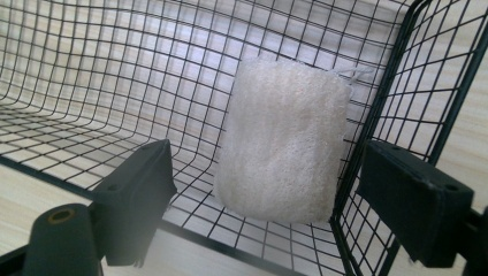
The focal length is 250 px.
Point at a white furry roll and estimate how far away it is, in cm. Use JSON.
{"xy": [283, 144], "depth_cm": 11.4}
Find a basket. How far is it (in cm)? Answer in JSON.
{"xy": [119, 67], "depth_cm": 19.6}
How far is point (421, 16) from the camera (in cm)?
14.8
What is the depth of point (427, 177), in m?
0.066
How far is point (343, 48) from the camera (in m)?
0.161
